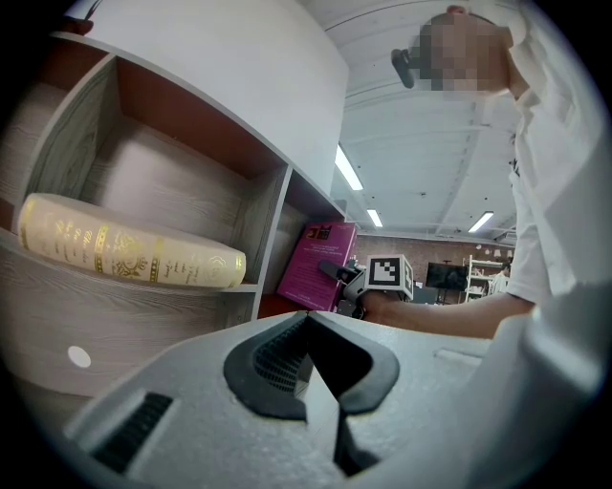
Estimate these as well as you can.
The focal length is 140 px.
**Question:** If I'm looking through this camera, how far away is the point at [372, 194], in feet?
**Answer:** Roughly 10.1 feet.

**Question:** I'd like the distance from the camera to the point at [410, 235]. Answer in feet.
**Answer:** Roughly 13.9 feet.

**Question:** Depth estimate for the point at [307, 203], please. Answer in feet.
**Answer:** Roughly 1.3 feet.

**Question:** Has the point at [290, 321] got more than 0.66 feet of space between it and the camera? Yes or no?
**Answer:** No.

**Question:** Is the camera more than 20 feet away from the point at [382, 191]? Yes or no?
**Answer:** No.

